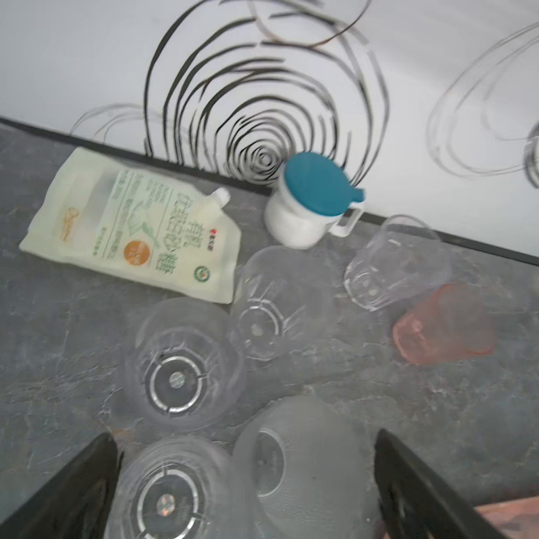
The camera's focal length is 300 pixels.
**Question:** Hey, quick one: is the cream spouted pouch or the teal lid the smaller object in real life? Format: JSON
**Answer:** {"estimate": "teal lid"}

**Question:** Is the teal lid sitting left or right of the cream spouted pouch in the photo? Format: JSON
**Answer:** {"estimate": "right"}

